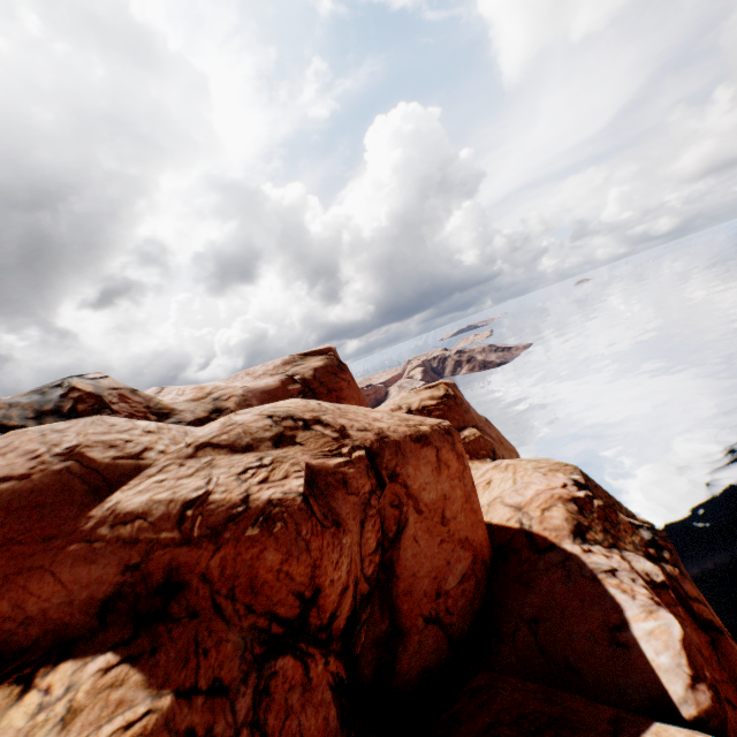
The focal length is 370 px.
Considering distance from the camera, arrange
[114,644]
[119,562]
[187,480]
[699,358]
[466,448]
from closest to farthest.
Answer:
[114,644]
[119,562]
[187,480]
[466,448]
[699,358]

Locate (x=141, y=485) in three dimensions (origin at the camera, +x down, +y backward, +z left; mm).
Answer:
(3677, -11594, 7156)

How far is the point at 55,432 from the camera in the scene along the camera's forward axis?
12891 mm

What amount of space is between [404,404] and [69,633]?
33.0m

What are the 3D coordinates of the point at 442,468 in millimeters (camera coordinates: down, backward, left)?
(4954, -18328, -3694)

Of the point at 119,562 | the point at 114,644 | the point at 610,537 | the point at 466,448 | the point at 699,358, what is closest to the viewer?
the point at 114,644

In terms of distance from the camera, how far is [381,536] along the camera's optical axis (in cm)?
1348

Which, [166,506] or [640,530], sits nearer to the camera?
[166,506]

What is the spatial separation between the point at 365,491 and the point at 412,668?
24.5 ft

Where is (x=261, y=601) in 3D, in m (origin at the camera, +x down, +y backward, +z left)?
(6.24, -9.87, 2.85)

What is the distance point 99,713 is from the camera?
23.5 feet

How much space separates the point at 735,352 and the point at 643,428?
104ft

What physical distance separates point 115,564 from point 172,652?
2.67 m

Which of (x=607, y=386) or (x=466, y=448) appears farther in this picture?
(x=607, y=386)

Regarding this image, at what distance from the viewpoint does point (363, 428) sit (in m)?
16.9

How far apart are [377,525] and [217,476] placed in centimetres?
589

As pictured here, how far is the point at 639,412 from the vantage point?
195 ft

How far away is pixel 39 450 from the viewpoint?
11953 mm

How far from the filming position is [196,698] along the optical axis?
26.5 ft

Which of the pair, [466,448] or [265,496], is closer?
[265,496]

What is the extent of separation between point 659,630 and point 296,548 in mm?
13628

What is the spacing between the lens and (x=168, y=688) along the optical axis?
311 inches

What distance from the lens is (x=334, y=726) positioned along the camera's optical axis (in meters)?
9.76
